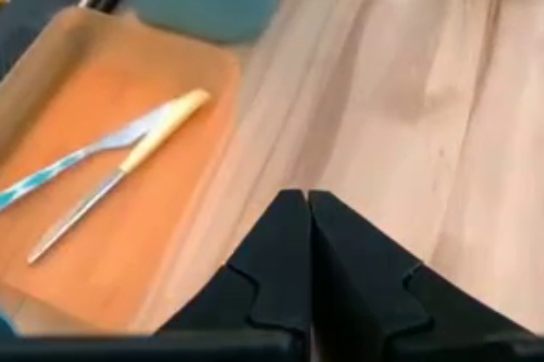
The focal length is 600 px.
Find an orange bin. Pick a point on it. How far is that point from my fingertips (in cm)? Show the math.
Where the fingertips would meet: at (308, 223), depth: about 11.0 cm
Orange bin: at (103, 67), depth: about 59.9 cm
Ahead = object depth - fingertip depth = 59.9 - 11.0 = 48.9 cm
Right of the fingertips: about -16.0 cm
Down from the fingertips: about -7.2 cm
Distance = sqrt(ahead^2 + right^2 + down^2) = sqrt(48.9^2 + (-16.0)^2 + (-7.2)^2) = 52.0 cm
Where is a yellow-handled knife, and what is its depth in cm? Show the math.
Location: (181, 107)
Edges: (28, 256), (199, 90)
Size in pixels = sqrt((199 - 28)^2 + (256 - 90)^2) = 238 px
Actual size: about 20.9 cm
Depth = focal length * actual size / size in pixels = 600 * 20.9 / 238 = 52.7 cm
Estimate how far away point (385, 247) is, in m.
0.081
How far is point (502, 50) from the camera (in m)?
0.616
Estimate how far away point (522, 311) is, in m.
0.461
